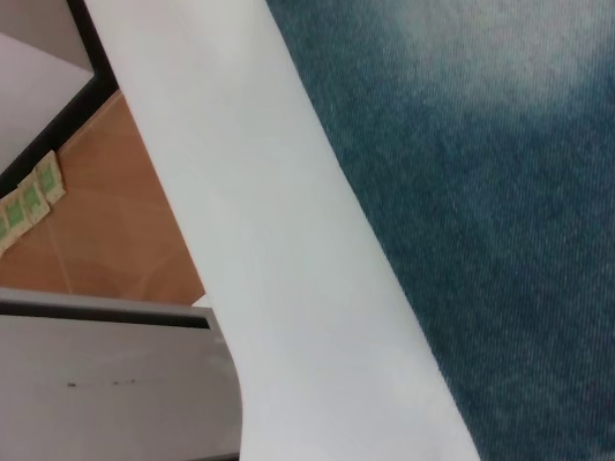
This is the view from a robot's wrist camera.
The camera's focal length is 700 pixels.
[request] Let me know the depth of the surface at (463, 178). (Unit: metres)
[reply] about 0.23 metres
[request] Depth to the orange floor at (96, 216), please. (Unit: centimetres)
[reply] about 146 centimetres
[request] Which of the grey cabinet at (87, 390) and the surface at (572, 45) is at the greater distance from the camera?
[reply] the grey cabinet at (87, 390)
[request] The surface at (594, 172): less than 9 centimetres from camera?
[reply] no
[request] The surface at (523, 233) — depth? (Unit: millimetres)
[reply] about 213 millimetres
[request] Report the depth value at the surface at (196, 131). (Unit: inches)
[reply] about 12 inches
